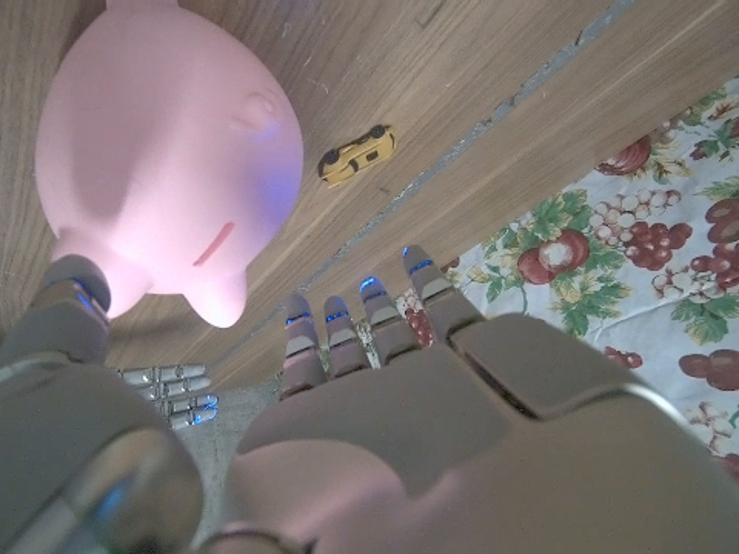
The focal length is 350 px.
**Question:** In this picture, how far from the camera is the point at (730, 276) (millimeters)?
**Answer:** about 422 mm

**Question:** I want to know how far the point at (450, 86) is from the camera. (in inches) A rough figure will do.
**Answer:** about 11 in

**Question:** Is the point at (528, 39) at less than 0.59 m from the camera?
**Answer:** yes

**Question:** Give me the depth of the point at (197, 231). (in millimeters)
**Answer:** about 149 mm

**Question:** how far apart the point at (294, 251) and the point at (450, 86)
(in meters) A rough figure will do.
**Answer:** about 0.24 m

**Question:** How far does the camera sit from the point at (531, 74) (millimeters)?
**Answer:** about 313 mm

